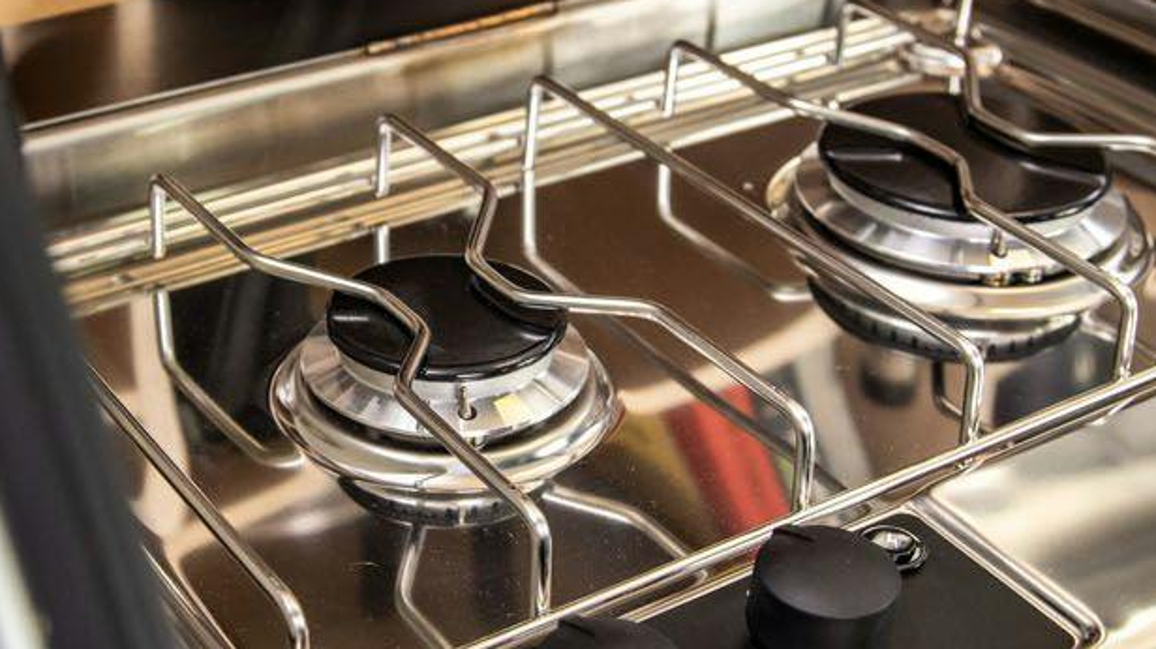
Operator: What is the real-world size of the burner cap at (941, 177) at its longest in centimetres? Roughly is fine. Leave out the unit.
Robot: 12
